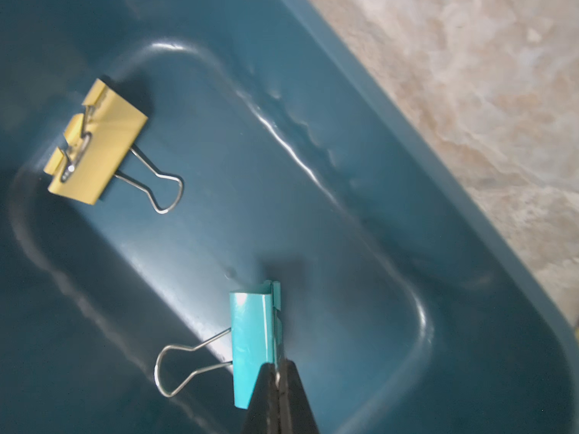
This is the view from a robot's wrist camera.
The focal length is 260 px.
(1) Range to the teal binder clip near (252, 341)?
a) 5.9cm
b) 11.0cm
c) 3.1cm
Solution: b
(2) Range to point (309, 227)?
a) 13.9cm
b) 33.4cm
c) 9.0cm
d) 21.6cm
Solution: a
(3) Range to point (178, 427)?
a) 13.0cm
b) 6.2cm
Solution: a
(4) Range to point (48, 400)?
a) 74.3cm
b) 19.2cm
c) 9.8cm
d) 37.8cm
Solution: c
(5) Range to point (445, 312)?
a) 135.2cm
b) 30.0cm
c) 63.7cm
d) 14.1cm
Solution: d
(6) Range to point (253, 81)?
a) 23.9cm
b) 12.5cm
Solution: b
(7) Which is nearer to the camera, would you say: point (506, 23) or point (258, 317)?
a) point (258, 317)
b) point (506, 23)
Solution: a
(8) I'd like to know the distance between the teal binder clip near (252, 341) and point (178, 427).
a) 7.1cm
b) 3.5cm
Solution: a
